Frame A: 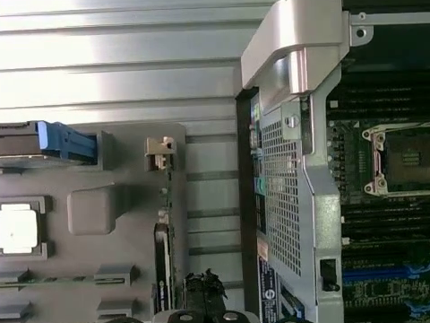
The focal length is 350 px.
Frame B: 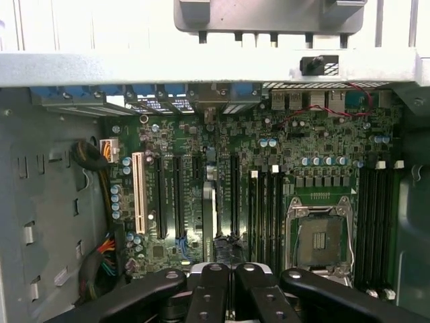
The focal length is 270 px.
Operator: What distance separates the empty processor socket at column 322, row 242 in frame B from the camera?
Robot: About 298 millimetres.
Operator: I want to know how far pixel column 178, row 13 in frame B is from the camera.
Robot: About 285 millimetres.
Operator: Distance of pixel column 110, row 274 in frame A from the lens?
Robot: About 334 millimetres.
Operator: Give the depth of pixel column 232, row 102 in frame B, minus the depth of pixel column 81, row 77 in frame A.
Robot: -192 millimetres.
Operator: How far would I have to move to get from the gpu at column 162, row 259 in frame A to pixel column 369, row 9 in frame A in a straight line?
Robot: About 230 millimetres.
